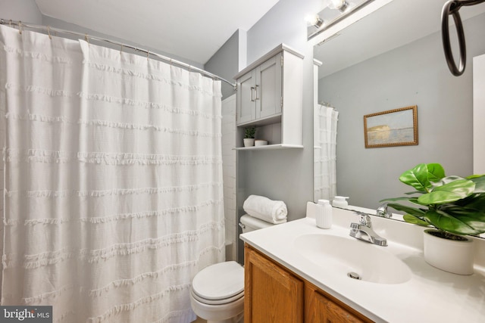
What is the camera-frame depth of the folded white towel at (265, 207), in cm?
141.5
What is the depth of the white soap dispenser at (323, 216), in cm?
107.8
